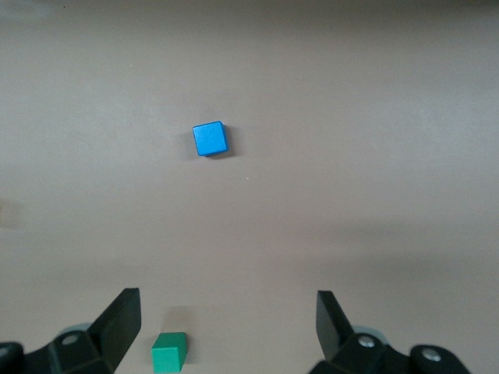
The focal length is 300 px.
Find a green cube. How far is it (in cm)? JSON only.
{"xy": [168, 351], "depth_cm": 55.2}
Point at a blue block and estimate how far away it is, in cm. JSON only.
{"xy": [210, 136], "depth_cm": 49.7}
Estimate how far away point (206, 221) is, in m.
0.57
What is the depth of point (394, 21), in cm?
52.8
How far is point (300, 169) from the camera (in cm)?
55.4
